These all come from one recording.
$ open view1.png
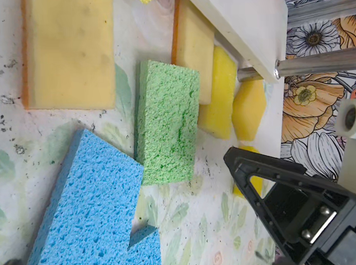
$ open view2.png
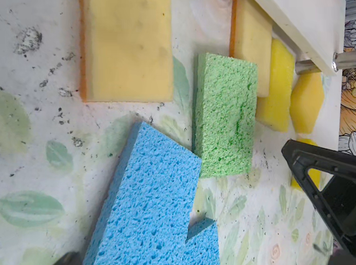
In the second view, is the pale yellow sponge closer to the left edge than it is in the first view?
no

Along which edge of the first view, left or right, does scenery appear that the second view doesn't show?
right

